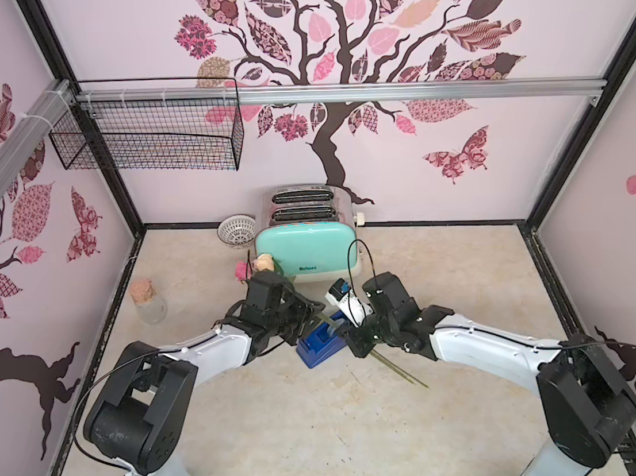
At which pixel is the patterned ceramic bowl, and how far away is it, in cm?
(237, 229), 118.9 cm
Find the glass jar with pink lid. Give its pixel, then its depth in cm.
(151, 309), 98.4 cm
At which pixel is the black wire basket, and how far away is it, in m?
(87, 135), 0.980 m
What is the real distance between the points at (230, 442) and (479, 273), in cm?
75.0
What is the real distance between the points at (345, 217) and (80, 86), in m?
0.665
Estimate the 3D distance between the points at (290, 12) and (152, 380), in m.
0.733
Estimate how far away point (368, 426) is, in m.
0.867
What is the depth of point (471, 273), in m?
1.119
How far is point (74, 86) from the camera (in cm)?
91.0
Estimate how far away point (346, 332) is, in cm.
77.9
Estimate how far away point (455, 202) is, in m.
1.232
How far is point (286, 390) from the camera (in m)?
0.921
